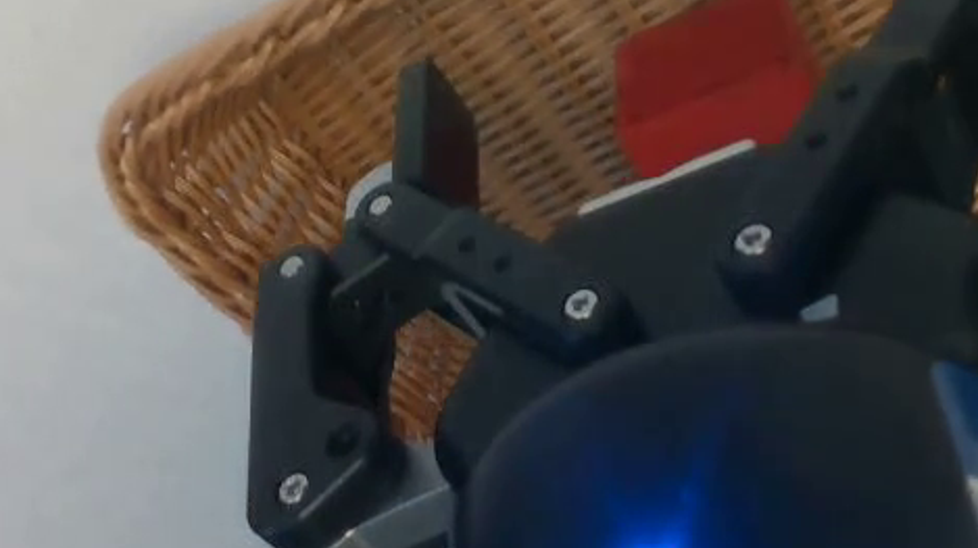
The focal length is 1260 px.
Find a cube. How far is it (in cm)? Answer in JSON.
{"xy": [712, 69], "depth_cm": 32.3}
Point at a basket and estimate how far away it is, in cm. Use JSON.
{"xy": [328, 82], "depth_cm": 39.4}
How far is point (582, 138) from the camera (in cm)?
39.5
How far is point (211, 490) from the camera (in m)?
0.533
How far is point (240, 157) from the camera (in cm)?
39.1
